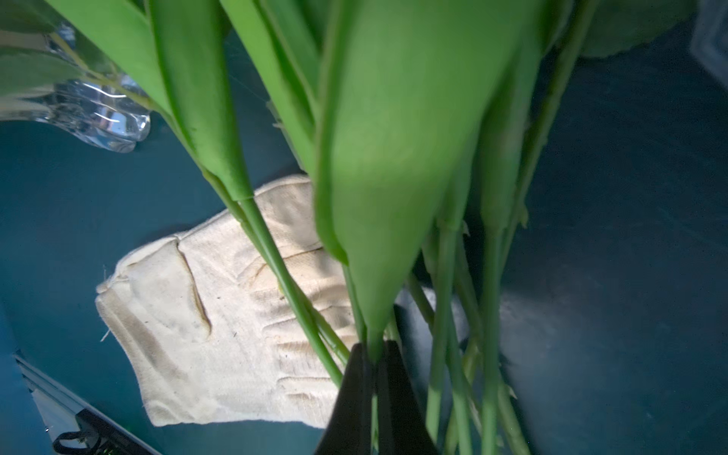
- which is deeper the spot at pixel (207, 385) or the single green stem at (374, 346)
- The spot at pixel (207, 385).
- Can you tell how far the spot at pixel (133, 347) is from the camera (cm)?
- 21.7 centimetres.
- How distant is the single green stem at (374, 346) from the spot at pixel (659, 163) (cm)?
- 10.2 centimetres.
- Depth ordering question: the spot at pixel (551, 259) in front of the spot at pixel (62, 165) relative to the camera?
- Yes.
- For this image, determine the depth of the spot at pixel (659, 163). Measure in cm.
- 7.8 centimetres.
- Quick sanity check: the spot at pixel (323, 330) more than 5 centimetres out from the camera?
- Yes.
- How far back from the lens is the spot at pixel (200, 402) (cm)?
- 20.7 centimetres.
